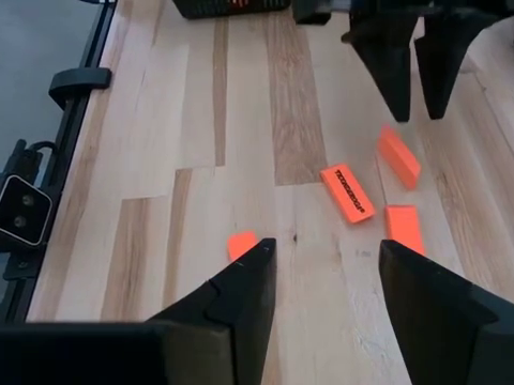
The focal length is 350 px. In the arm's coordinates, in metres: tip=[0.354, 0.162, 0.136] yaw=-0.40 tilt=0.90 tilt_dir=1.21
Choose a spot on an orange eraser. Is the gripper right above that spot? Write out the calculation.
Orange eraser: at (346, 190)
Where the gripper would land: (323, 335)
Offset right in the picture ≈ 0.022 m
Offset up in the picture ≈ 0.106 m
Picture right, in the arm's axes = (cos(yaw), sin(yaw)) = (cos(-0.40), sin(-0.40)) = (0.921, -0.389)
Picture up, in the arm's axes = (-sin(yaw), cos(yaw)) = (0.389, 0.921)
Move = offset right × picture right + offset up × picture up = 0.022 × (0.921, -0.389) + 0.106 × (0.389, 0.921) = (0.061, 0.089) m
Goal = tip + move = (0.354, 0.162) + (0.061, 0.089) = (0.415, 0.251) m
Length of the move = √(0.061² + 0.089²) = 0.108 m
Lined up (within 0.02 m)? 0.108 ≥ 0.02, so no
